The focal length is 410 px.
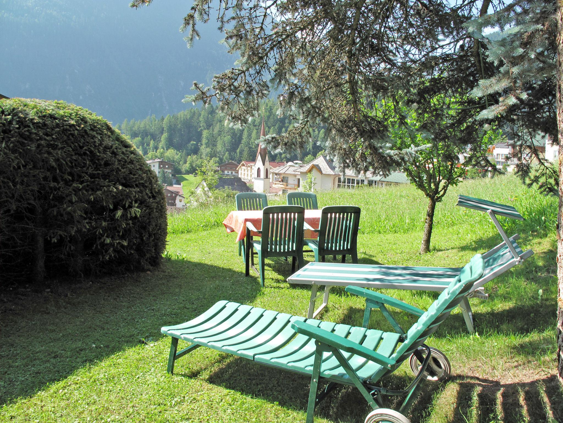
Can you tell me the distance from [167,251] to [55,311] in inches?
120

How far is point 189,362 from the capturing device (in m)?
3.38

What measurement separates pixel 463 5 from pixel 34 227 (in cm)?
580

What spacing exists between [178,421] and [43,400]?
1004 mm

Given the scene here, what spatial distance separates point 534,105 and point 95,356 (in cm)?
483

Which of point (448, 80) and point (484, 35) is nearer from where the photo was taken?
point (484, 35)

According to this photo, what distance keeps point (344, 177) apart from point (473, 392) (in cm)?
468

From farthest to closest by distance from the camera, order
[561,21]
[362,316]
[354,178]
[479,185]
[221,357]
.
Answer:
1. [354,178]
2. [479,185]
3. [362,316]
4. [221,357]
5. [561,21]

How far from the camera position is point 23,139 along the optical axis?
431 centimetres

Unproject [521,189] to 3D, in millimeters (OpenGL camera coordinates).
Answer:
(6472, 590, -11109)

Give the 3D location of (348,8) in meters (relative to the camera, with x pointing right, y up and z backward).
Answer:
(0.83, 2.51, -5.10)

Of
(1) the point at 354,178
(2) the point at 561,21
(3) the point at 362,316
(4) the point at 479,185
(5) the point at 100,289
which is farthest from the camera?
(1) the point at 354,178

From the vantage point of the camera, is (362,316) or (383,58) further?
(383,58)

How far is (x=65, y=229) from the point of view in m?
4.71

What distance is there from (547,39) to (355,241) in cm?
348

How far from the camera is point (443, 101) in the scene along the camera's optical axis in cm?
526

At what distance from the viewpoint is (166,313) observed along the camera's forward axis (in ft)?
14.9

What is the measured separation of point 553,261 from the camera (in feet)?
16.8

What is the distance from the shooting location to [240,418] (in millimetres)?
2621

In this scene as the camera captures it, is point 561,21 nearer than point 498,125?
Yes

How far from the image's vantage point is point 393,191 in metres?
16.4

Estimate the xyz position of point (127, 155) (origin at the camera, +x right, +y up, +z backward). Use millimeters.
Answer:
(-2031, 740, -5418)

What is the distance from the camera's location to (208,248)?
8086 millimetres
